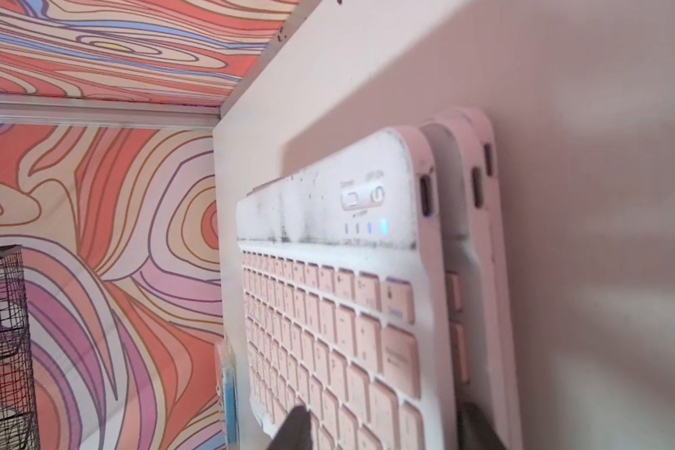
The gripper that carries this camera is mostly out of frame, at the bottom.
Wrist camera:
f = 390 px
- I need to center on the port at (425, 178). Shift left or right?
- Right.
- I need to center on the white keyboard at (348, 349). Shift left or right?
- Left.
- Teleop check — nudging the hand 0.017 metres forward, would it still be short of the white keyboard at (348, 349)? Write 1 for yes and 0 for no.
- 1
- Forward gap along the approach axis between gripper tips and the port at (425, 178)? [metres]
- 0.032 metres.
